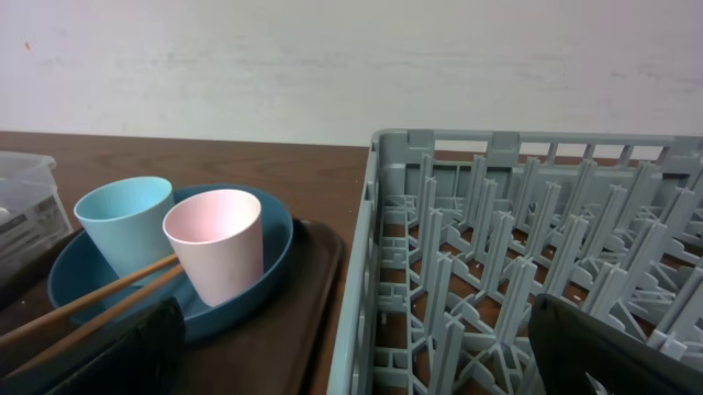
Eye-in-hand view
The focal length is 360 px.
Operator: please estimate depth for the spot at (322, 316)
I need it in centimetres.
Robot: The distance between the lens and the spot at (322, 316) is 29.6 centimetres.
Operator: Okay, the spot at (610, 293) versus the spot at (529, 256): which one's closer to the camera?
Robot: Comparing the spot at (610, 293) with the spot at (529, 256), the nearer to the camera is the spot at (610, 293).
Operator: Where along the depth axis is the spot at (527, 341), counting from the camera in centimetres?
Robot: The distance between the lens and the spot at (527, 341) is 25.9 centimetres.
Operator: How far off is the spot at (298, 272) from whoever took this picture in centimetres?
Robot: The spot at (298, 272) is at a depth of 34.2 centimetres.
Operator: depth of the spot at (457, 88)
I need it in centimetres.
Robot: The range from the camera to the spot at (457, 88) is 52.8 centimetres.
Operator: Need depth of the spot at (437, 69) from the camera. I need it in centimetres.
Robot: The distance between the lens and the spot at (437, 69) is 51.8 centimetres.
